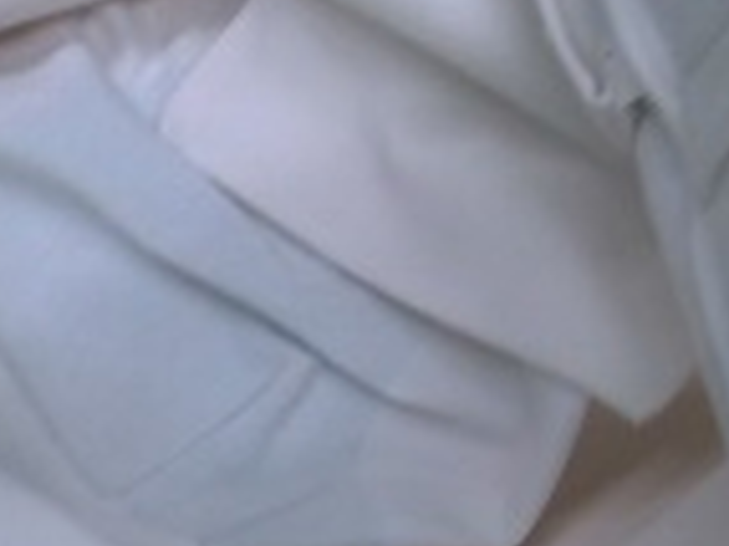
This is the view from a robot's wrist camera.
Input: i need the depth for the spot at (186, 53)
I need it in inches. Reply in plain English.
Output: Measured from the camera, the spot at (186, 53) is 11.9 inches away.
Input: i need the depth for the spot at (303, 477)
I need it in inches. Reply in plain English.
Output: Measured from the camera, the spot at (303, 477) is 10.3 inches away.
Input: i need the depth for the spot at (38, 165)
I need it in inches. Reply in plain English.
Output: Measured from the camera, the spot at (38, 165) is 11.3 inches away.
Input: i need the depth for the spot at (649, 28)
I need it in inches. Reply in plain English.
Output: Measured from the camera, the spot at (649, 28) is 8.8 inches away.
Input: i need the depth for the spot at (604, 165)
I need it in inches. Reply in plain English.
Output: Measured from the camera, the spot at (604, 165) is 10.9 inches away.
Input: i need the depth for the spot at (170, 28)
I need it in inches. Reply in plain English.
Output: Measured from the camera, the spot at (170, 28) is 12.0 inches away.
Input: Could you estimate how far the spot at (522, 477) is from the camera? I need it in inches. Reply in plain English.
Output: The z-distance from the camera to the spot at (522, 477) is 9.6 inches.
Input: Find the distance between the spot at (186, 53) and the spot at (303, 477). I need it in inches. Reply in plain English.
Output: The Euclidean distance from the spot at (186, 53) to the spot at (303, 477) measures 4.7 inches.
